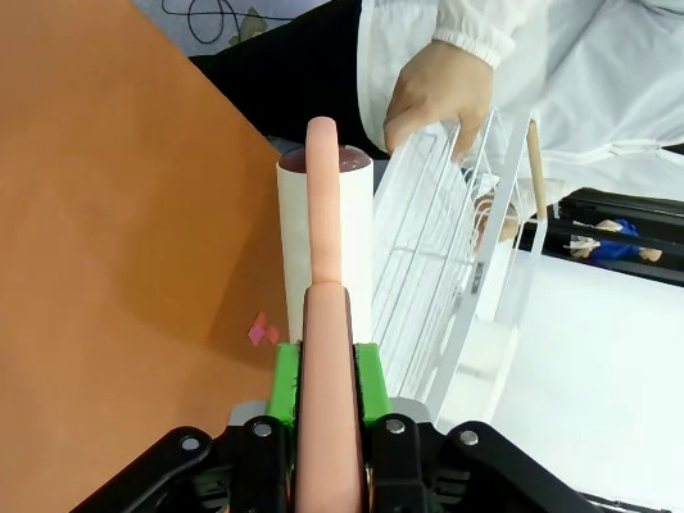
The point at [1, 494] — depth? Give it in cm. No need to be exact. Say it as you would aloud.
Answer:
Thirty-one centimetres
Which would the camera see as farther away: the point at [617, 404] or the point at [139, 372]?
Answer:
The point at [617, 404]
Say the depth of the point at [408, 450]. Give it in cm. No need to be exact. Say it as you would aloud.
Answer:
Nine centimetres
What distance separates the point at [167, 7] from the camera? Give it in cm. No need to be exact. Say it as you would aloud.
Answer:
One hundred eighteen centimetres
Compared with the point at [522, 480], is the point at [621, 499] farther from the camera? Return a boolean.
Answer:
True
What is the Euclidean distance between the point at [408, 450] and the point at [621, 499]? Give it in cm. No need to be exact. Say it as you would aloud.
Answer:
One hundred seventy centimetres
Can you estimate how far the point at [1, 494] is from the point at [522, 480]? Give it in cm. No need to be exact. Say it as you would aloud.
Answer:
Forty-five centimetres
